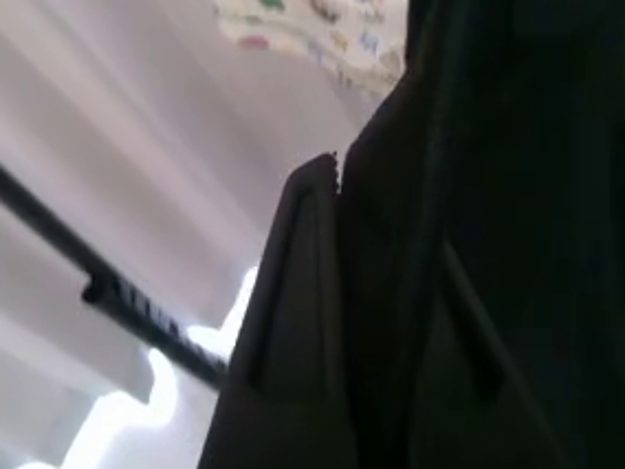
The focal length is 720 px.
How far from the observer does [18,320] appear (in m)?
1.206

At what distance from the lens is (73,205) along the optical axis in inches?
45.75

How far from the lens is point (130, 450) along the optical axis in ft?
4.466

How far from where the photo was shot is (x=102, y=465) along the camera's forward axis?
4.480 ft

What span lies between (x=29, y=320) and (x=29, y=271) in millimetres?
97

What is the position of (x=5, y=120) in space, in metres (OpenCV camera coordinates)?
(-0.447, -0.167, 1.016)

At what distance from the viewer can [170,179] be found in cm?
125.7

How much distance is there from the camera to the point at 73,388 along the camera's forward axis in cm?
135.6

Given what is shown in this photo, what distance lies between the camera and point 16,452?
4.514ft

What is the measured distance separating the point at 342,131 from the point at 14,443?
2.885 feet

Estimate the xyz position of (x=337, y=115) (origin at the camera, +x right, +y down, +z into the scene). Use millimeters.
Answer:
(50, -239, 1427)

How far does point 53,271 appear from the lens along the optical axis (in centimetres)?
120.6

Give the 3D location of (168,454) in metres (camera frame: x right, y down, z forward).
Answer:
(-0.267, 0.407, 1.336)

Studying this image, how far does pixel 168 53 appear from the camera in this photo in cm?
111.7
